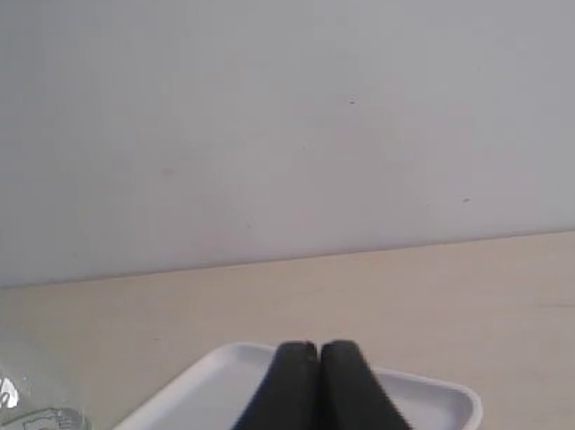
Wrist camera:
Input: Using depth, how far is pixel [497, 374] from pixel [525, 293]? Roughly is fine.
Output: 0.11 m.
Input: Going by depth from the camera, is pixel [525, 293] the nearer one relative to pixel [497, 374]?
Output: No.
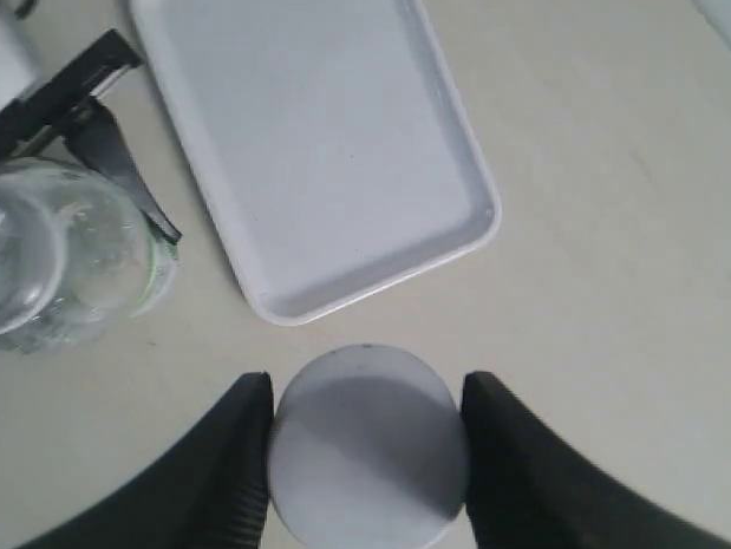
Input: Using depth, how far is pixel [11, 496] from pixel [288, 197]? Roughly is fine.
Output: 0.25 m.
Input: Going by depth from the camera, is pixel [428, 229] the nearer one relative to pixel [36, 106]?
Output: No.
